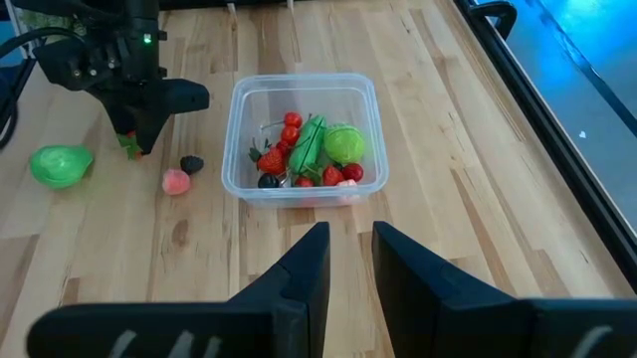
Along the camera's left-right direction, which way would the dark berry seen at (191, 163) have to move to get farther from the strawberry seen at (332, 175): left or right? Left
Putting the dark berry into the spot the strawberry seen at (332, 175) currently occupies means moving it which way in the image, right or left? Right
